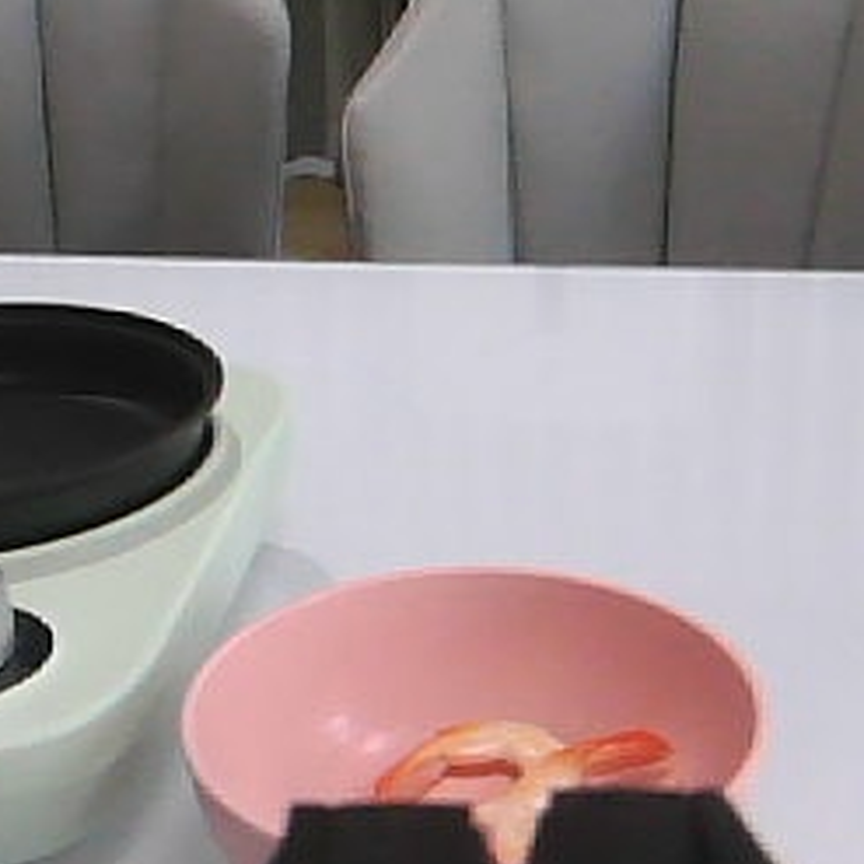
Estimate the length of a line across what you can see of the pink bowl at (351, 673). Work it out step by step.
Real size ~ 13.3 cm
Edges: (185, 754), (731, 648)
Size in pixels = sqrt((731 - 185)**2 + (754 - 648)**2) = 556 px
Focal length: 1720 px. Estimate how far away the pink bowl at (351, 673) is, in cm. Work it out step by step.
Depth = focal length * real size / size in pixels = 1720 * 13.3 / 556 = 41.1 cm
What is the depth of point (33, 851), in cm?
39.7
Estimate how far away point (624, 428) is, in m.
0.702
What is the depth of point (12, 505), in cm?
45.8
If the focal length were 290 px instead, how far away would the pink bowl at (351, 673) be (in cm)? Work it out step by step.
Depth = focal length * real size / size in pixels = 290 * 13.3 / 556 = 6.9 cm
